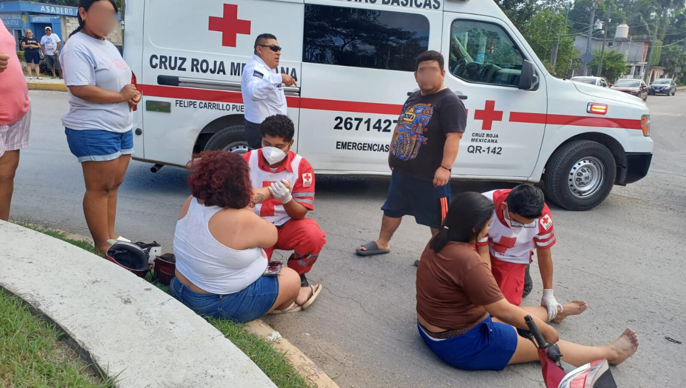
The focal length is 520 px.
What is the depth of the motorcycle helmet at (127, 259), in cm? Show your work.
Opposite edges: (108, 248), (149, 269)
Physical size ≈ 29.3 cm
Size in pixels = √((149 - 108)² + (269 - 248)²) = 46 px
Distance from the camera = focal length · physical size / size in pixels = 520 · 29.3 / 46 = 331.2 cm
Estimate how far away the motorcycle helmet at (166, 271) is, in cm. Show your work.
Opposite edges: (166, 253), (165, 285)
Physical size ≈ 20.8 cm
Size in pixels = √((166 - 165)² + (285 - 253)²) = 32 px
Distance from the camera = focal length · physical size / size in pixels = 520 · 20.8 / 32 = 338.0 cm
